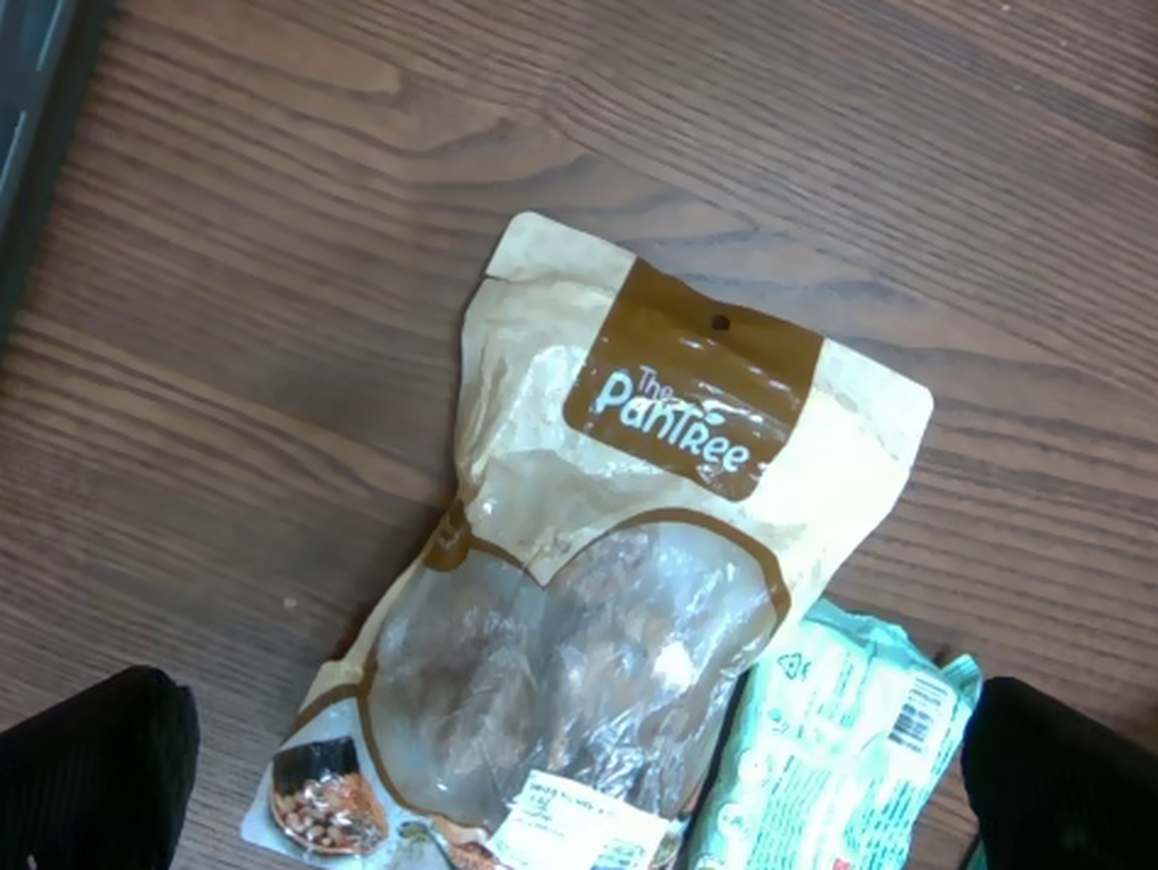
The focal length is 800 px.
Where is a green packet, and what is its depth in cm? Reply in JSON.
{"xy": [851, 717], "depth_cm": 26.9}
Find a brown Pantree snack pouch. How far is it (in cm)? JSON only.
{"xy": [690, 443], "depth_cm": 25.2}
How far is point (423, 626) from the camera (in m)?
0.248
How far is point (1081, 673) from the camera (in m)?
0.299
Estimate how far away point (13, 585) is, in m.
0.267
